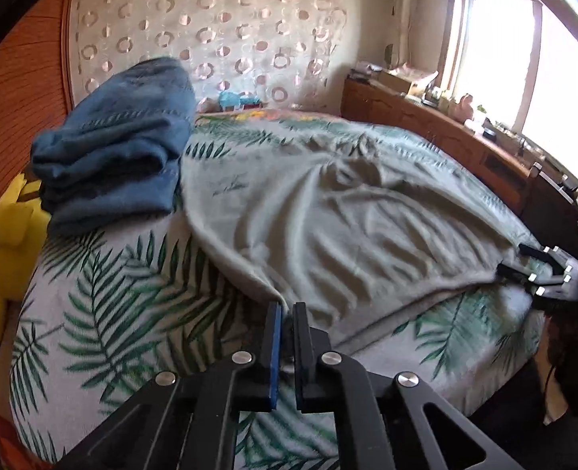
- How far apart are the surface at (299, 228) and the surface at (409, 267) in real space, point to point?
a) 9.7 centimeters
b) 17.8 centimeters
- a
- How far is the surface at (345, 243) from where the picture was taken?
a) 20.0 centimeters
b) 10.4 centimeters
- a
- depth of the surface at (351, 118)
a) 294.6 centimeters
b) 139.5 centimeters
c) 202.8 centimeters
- c
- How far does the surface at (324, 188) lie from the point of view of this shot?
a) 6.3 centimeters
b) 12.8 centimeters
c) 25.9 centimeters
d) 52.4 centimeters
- c
